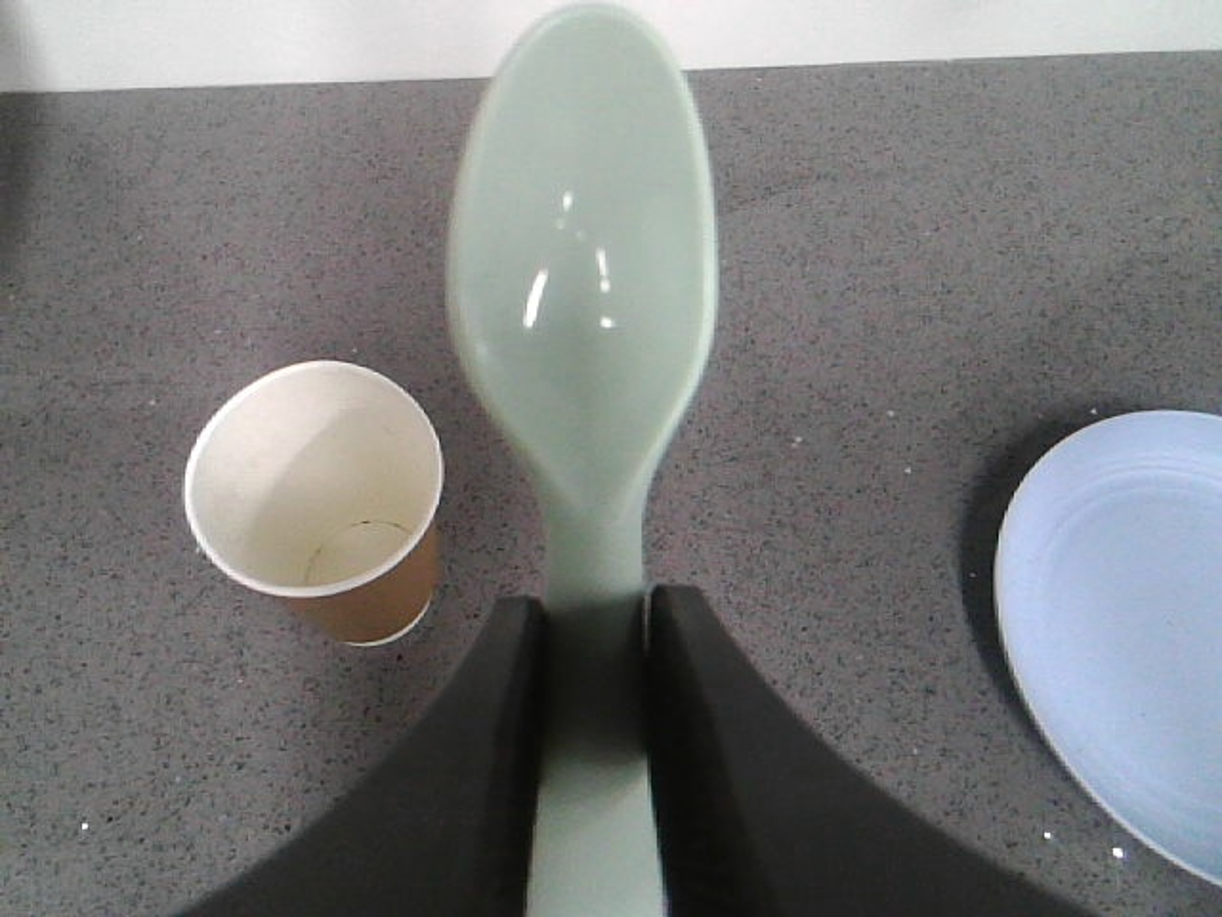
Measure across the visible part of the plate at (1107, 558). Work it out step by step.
True size: about 18.6 cm
Edge pixels: (1107, 419), (1107, 810)
Size in the image = 810 - 419 = 391 px
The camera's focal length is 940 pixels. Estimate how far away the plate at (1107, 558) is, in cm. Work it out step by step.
Depth = focal length * true size / size in the image = 940 * 18.6 / 391 = 44.7 cm
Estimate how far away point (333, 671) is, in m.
0.426
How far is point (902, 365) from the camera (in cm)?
51.9
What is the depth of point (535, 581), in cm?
45.1
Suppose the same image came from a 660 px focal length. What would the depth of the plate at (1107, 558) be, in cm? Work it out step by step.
Depth = focal length * true size / size in the image = 660 * 18.6 / 391 = 31.4 cm
